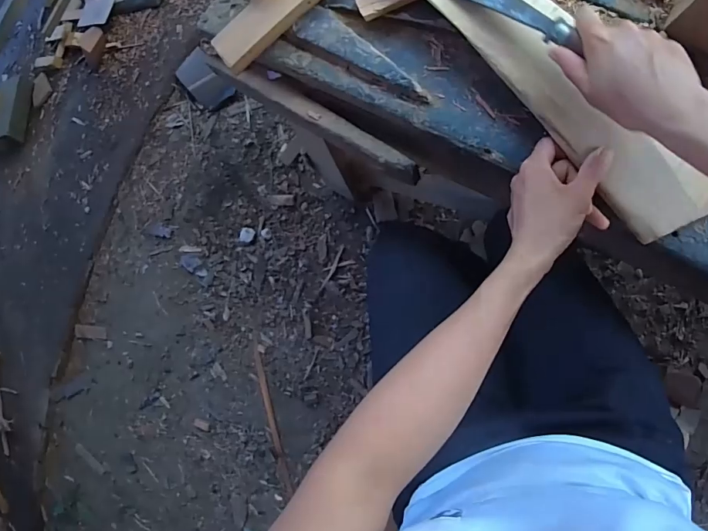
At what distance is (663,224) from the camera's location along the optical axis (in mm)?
360

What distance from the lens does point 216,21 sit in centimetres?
52.7

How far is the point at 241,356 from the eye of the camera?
3.963 ft

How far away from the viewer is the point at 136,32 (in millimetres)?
1291

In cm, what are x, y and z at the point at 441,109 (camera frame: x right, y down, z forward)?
(8.5, -15.4, 44.6)

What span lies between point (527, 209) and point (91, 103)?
4.815 feet

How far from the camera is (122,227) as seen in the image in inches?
49.93

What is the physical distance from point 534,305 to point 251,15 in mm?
464

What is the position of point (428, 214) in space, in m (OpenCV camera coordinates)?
(0.169, -0.115, 1.059)

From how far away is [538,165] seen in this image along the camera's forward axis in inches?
15.11

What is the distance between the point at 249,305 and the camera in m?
1.207

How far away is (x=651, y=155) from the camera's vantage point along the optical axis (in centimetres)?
35.5

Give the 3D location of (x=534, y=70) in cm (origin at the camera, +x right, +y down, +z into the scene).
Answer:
(16.0, -17.3, 37.7)

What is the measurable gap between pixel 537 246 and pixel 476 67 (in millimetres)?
199

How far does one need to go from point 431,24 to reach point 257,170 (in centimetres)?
83.1

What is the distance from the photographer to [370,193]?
1078 millimetres

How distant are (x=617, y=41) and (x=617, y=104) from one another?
48mm
